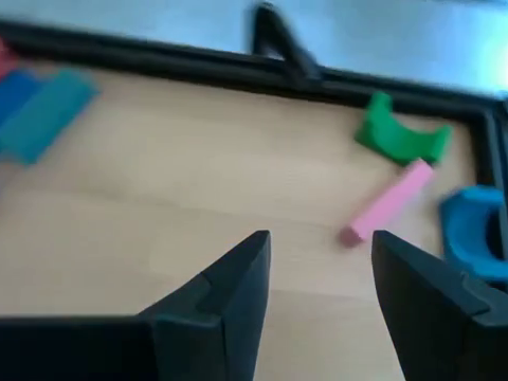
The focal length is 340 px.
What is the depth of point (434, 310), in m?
0.071
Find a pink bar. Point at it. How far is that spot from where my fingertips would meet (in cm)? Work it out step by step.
Where the fingertips would meet: at (323, 248), depth ≈ 10.9 cm
Pink bar: at (387, 199), depth ≈ 23.4 cm
Forward = object depth - fingertip depth = 23.4 - 10.9 = 12.5 cm
Right of the fingertips ≈ 5.6 cm
Down from the fingertips ≈ -1.2 cm
Distance = √(forward² + right² + down²) = √(12.5² + 5.6² + (-1.2)²) = 13.7 cm
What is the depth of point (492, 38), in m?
0.347
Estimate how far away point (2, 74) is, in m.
0.235
